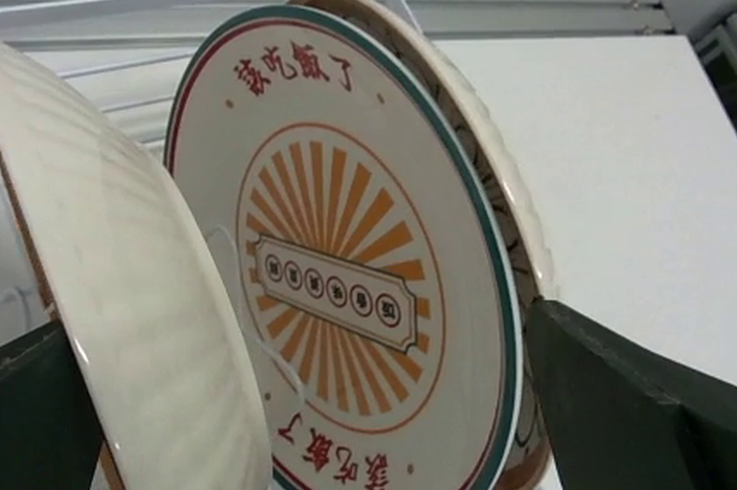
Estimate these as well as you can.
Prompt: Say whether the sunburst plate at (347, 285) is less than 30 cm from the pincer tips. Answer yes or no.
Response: yes

